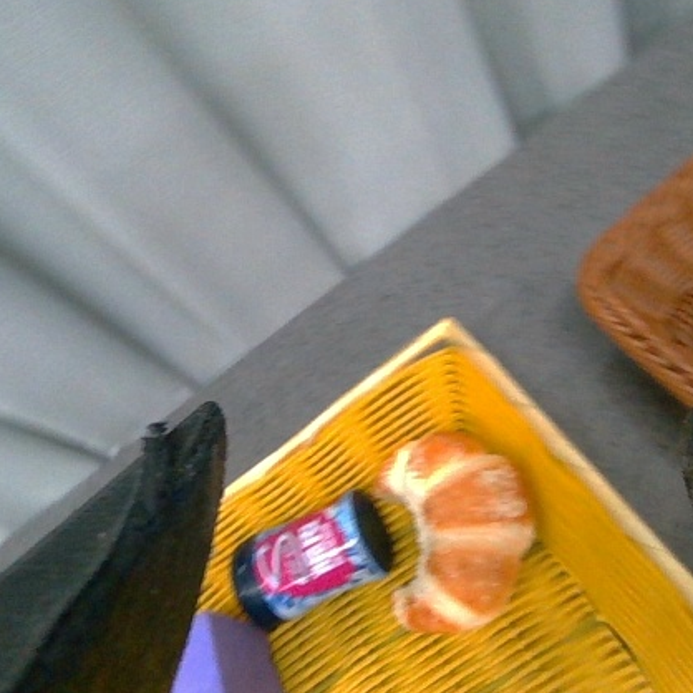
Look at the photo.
[request] Need the left-right offset of the basket near (607, 615) wrt the fingertips.
(A) 3.8 inches right (B) 3.8 inches left
[reply] A
[request] What lateral and vertical jog brings the TCP onto the line toward the purple block?
(A) 3.4 inches right / 9.5 inches down (B) 3.4 inches left / 9.5 inches down (C) 3.4 inches left / 9.5 inches up (D) 3.4 inches right / 9.5 inches up
[reply] B
[request] If I want the jaws centered on the basket near (607, 615) vertically in the wrist view, how far up or down do I go?
(A) 8.4 inches down (B) 8.4 inches up
[reply] A
[request] In this picture, how far from the camera is the purple block?
(A) 19.9 inches (B) 12.6 inches
[reply] B
[request] Determine if the end effector, advanced 6 inches along its pointing direction, would still be short of the basket near (607, 615).
(A) No (B) Yes
[reply] A
